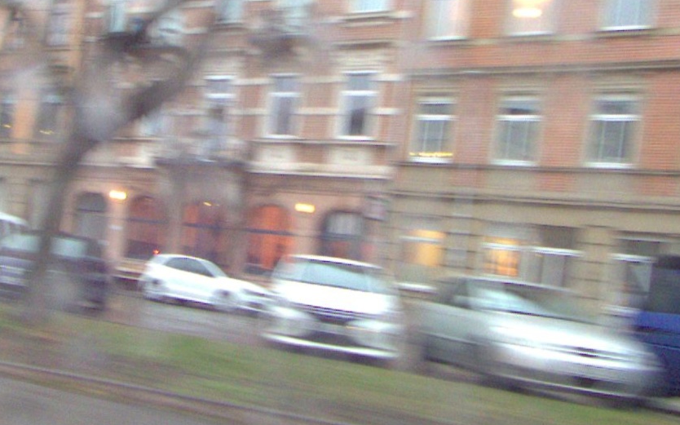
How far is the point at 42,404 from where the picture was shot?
6.46 meters

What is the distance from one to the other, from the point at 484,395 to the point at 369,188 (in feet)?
52.0

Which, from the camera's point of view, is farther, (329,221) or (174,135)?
(174,135)

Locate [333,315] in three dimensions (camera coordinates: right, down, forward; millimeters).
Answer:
(-95, 1268, 10400)

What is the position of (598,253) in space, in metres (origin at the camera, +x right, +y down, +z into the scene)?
(6.46, 1.07, 22.29)

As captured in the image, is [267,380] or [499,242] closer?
[267,380]

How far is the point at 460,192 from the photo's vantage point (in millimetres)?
23947

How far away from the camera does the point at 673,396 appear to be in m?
11.3

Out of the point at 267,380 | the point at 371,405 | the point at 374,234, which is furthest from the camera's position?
the point at 374,234

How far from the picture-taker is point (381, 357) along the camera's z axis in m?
10.6

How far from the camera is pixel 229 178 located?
2611 cm

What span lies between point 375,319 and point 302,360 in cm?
126

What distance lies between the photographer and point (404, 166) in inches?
970

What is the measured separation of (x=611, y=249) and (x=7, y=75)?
17389 mm

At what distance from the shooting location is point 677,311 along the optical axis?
1116 centimetres

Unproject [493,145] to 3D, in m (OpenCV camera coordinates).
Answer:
(4.10, -1.73, 23.72)

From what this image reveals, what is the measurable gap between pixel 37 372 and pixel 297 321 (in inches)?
156

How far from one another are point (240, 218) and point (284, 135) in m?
2.95

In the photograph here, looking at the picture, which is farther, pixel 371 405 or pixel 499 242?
pixel 499 242

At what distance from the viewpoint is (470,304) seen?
10.7 meters

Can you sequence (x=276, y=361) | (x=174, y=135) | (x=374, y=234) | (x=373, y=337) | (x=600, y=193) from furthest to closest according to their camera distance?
(x=174, y=135), (x=374, y=234), (x=600, y=193), (x=373, y=337), (x=276, y=361)

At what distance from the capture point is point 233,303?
21841 millimetres

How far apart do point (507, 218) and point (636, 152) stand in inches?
134
